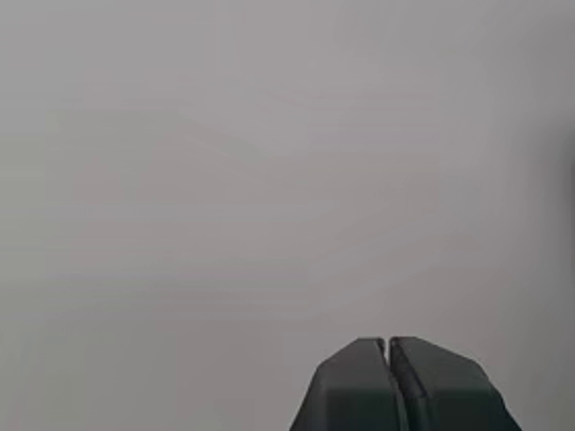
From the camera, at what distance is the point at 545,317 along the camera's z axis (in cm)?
12.9

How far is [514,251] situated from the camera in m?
0.137

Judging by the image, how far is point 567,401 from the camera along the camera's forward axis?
0.119 metres

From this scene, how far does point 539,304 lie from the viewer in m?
0.130

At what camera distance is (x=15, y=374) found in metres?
0.112

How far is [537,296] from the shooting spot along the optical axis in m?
0.131
